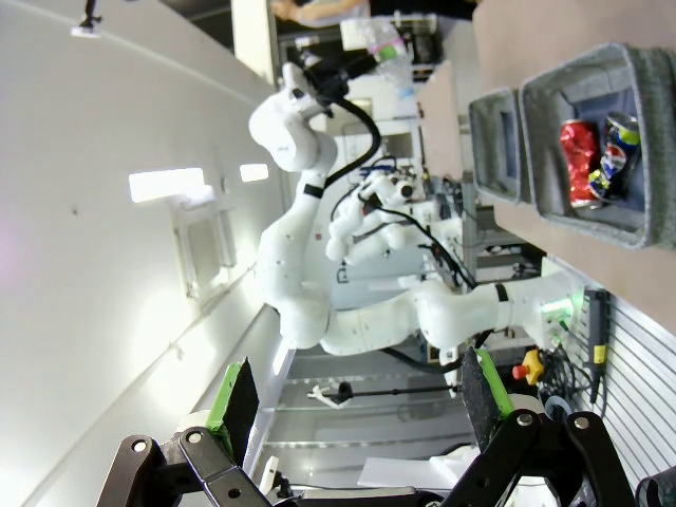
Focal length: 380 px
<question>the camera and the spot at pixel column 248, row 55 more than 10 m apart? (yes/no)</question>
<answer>no</answer>
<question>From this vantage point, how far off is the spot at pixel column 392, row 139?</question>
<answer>6.33 m</answer>
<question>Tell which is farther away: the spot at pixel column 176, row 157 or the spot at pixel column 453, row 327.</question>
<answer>the spot at pixel column 176, row 157</answer>
